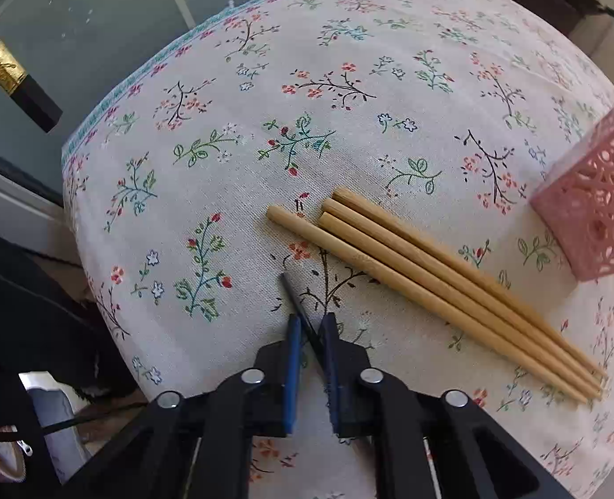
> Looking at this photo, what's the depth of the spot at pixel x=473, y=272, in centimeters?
about 11.6 cm
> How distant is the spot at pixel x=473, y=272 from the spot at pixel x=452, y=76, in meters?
about 0.145 m
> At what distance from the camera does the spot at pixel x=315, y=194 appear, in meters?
about 0.135 m
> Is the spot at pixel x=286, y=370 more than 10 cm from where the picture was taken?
no
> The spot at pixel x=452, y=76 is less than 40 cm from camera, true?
yes
